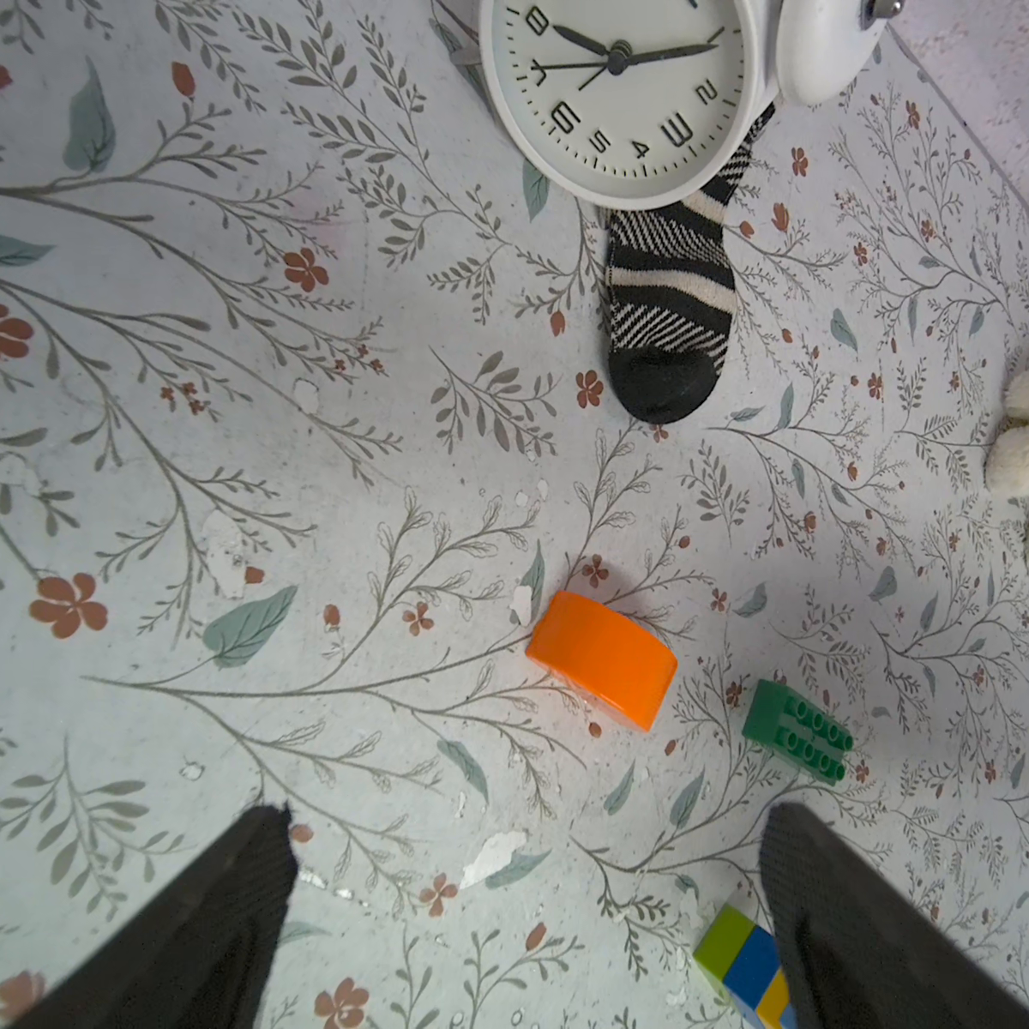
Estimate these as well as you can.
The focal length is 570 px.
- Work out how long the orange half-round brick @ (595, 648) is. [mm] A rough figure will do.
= 58
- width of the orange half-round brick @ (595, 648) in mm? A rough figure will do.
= 32
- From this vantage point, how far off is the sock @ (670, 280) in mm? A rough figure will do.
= 273
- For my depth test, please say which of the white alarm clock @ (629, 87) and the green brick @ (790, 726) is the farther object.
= green brick
